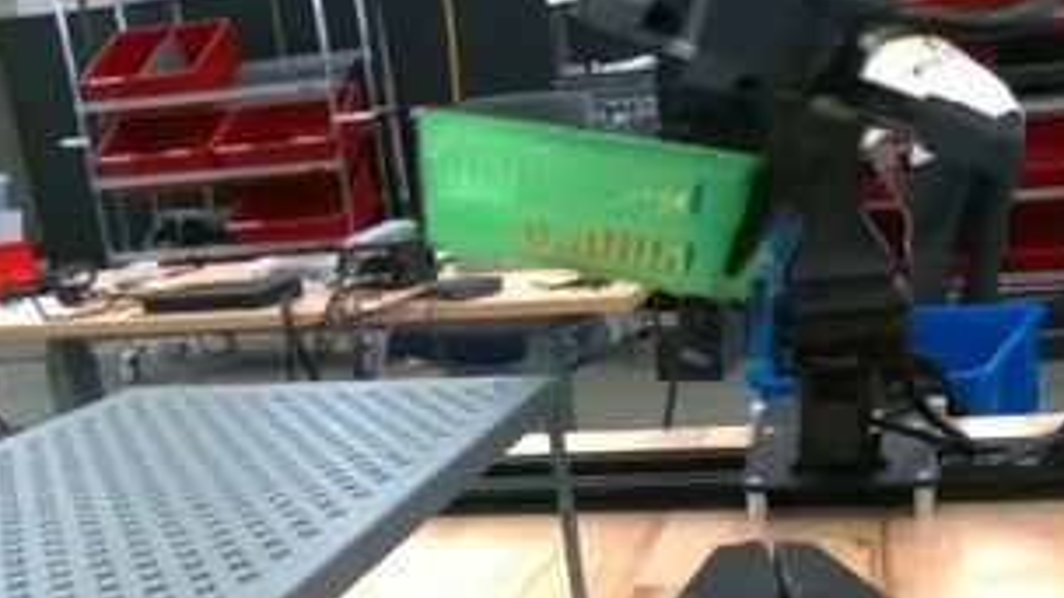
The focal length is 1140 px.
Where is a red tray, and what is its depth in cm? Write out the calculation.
Location: (152, 145)
Endpoints: (94, 148), (216, 138)
Size in pixels = sqrt((216 - 94)^2 + (148 - 138)^2) = 122 px
Actual size: about 48.7 cm
Depth = focal length * actual size / size in pixels = 1140 * 48.7 / 122 = 455.1 cm
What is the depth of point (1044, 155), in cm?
357.1
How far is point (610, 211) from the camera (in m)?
0.463
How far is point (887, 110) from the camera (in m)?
0.440
